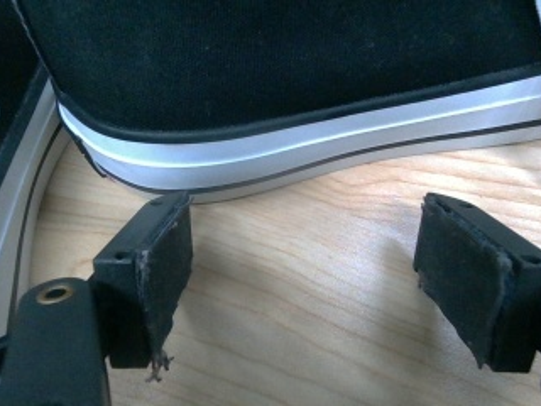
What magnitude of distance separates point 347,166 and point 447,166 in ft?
0.12

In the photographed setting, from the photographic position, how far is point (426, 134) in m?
0.13

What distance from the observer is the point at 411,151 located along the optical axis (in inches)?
5.39

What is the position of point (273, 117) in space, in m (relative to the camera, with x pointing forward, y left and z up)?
(0.114, -0.001, 0.027)

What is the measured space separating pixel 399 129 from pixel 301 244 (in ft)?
0.17

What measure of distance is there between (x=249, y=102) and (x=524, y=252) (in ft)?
0.26

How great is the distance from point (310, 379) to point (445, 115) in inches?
3.79

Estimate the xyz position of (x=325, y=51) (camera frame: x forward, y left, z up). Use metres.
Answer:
(0.100, -0.015, 0.041)

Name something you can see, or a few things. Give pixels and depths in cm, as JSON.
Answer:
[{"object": "black canvas sneaker", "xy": [291, 76], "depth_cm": 10.4}]

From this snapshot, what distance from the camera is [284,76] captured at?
0.10m

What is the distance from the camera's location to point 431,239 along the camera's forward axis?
91 mm

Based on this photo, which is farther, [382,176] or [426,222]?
[382,176]

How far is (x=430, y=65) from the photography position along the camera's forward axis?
106 millimetres

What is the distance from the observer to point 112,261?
0.07m

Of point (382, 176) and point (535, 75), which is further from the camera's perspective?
point (382, 176)

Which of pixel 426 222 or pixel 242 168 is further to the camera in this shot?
pixel 242 168

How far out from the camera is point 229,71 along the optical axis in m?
0.10

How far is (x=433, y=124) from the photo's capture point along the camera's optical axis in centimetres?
12.0
